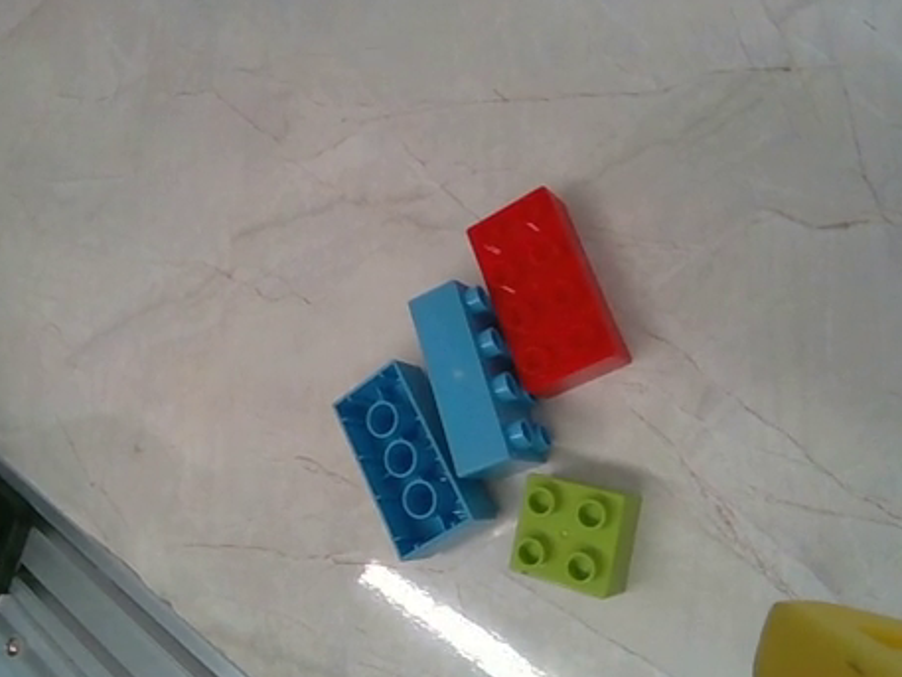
<question>Which way would a fan aimed from the lime-green plastic brick at (x=573, y=537) at the larger blue brick at (x=429, y=508) push the air, left or right as seen by the camera?</question>
<answer>left</answer>
<question>Which way in the image would the larger blue brick at (x=429, y=508) need to slide to cover the lime-green plastic brick at (x=573, y=537), right or left?</question>
<answer>right</answer>
